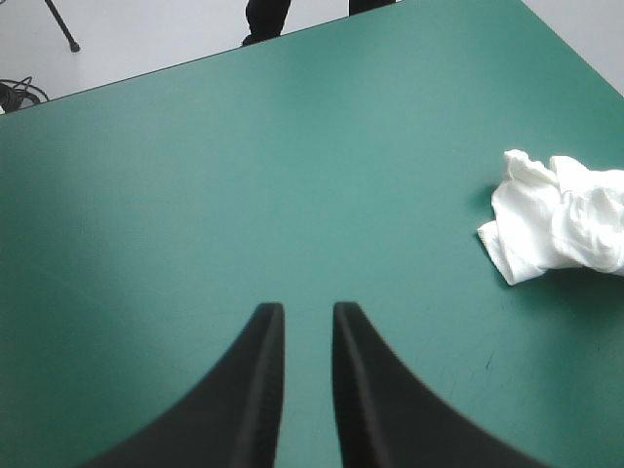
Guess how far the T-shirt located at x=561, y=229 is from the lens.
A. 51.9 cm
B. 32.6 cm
A
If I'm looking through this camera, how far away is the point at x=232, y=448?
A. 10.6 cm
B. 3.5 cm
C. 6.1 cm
C
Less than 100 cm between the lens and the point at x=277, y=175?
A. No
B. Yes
B
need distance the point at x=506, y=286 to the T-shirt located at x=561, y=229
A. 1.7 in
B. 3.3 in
B
